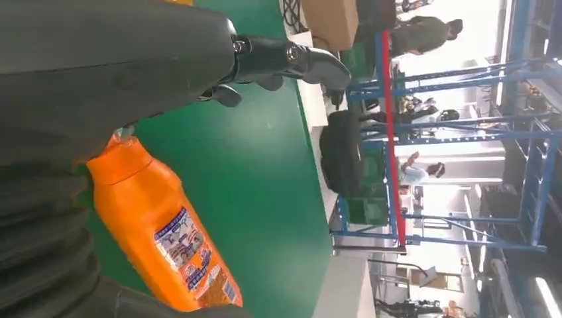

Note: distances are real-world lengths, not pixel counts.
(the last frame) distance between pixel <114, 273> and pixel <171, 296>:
54 mm.
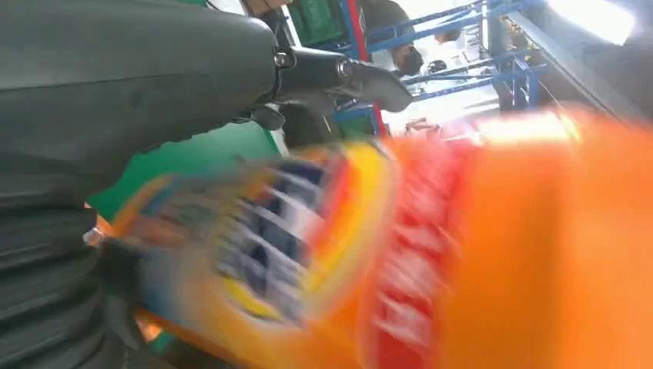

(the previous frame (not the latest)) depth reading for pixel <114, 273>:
247 mm.
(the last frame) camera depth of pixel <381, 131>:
2152 mm.
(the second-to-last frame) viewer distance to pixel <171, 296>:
263 mm.
